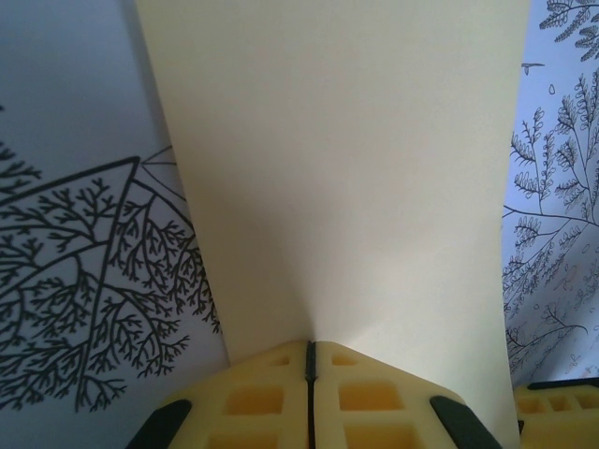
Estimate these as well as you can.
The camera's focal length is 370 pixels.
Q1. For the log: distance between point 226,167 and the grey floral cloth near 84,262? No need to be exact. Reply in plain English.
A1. Point 226,167 and the grey floral cloth near 84,262 sit about 1 in from each other.

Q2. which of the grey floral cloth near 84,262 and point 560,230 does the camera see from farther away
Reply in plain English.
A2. Of the grey floral cloth near 84,262 and point 560,230, the more remote from the camera is point 560,230.

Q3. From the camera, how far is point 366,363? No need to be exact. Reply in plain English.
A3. By my estimate, point 366,363 is 3 in from the camera.

